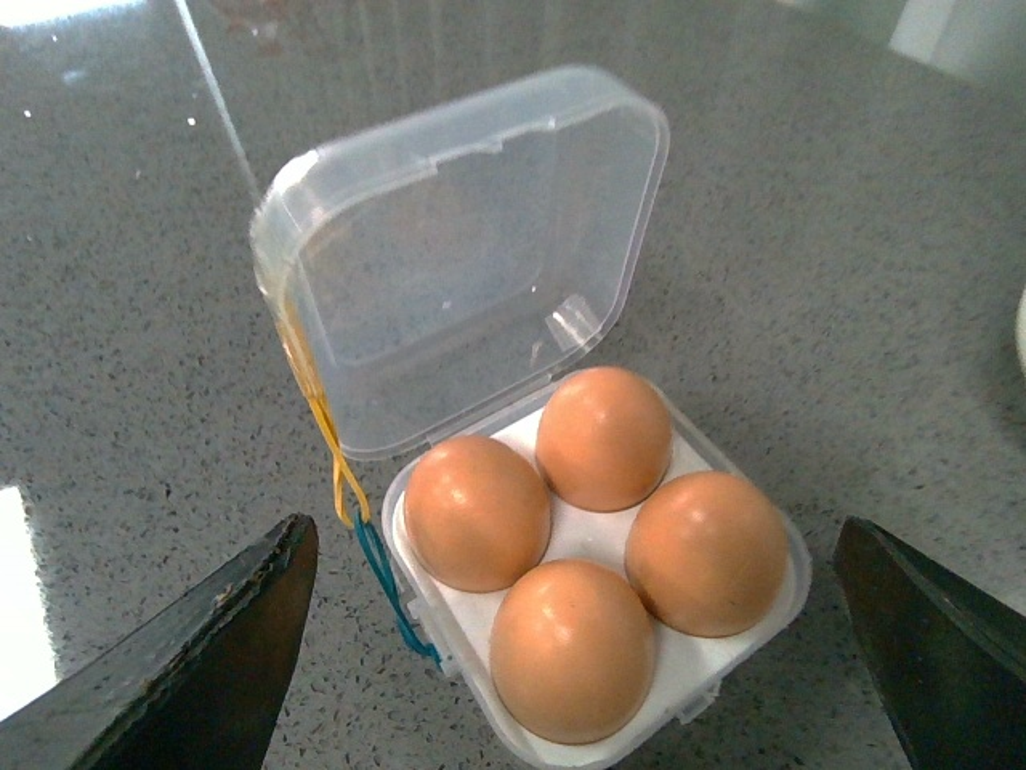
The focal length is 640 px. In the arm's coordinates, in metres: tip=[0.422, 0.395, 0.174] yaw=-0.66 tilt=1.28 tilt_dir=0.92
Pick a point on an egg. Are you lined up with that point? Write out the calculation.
Egg: at (571, 658)
Spot straight below the gripper: (557, 652)
Offset right in the image ≈ 0.002 m
Offset up in the image ≈ -0.001 m
Image right, in the arm's axes = (cos(yaw), sin(yaw)) = (cos(-0.66), sin(-0.66)) = (0.790, -0.613)
Image up, in the arm's axes = (-sin(yaw), cos(yaw)) = (0.613, 0.790)
Move = offset right × image right + offset up × image up = 0.002 × (0.790, -0.613) + (-0.001) × (0.613, 0.790) = (0.001, -0.002) m
Target = tip + move = (0.422, 0.395) + (0.001, -0.002) = (0.423, 0.393) m
Length of the move = √(0.001² + (-0.002)²) = 0.002 m
Lined up (within 0.02 m)? 0.002 < 0.02, so yes
